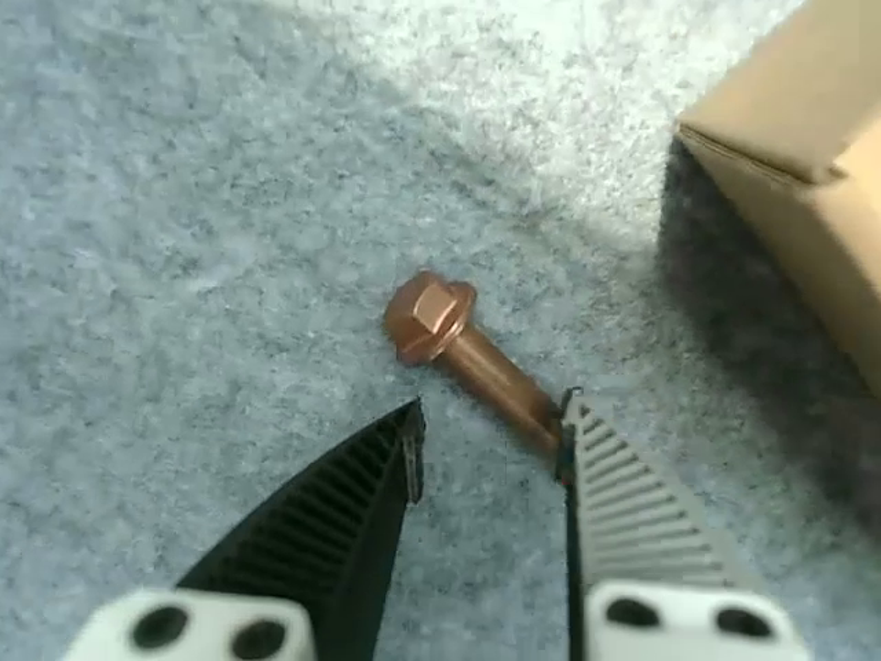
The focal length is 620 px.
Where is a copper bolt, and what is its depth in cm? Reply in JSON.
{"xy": [430, 329], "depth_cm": 12.2}
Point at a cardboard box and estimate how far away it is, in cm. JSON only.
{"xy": [785, 134], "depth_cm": 8.3}
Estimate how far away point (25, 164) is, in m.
0.123
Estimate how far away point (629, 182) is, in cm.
12.1
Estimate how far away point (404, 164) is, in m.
0.121
